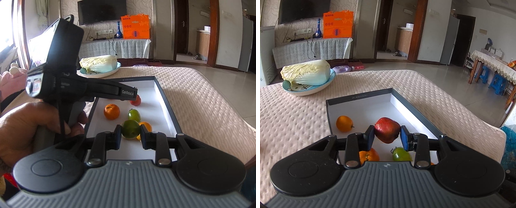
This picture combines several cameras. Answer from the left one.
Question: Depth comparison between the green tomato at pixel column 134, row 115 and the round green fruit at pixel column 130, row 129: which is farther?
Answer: the green tomato

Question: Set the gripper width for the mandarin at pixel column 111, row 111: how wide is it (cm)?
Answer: 3.8 centimetres

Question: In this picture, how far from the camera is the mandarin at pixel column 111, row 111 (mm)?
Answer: 265 millimetres

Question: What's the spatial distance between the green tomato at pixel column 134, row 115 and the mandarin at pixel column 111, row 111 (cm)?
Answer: 5.2 centimetres

